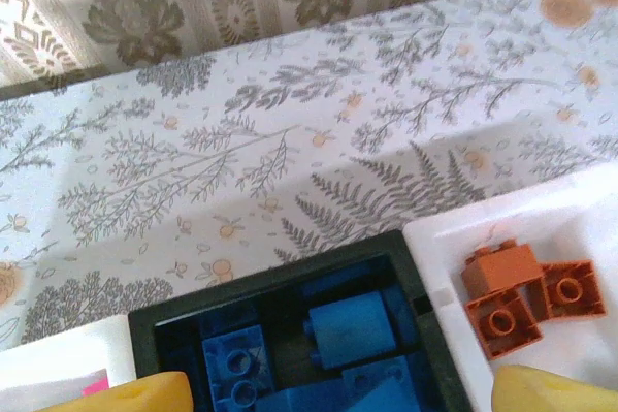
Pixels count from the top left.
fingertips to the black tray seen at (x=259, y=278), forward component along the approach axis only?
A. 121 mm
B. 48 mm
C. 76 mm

C

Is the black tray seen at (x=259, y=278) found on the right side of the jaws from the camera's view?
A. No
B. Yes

A

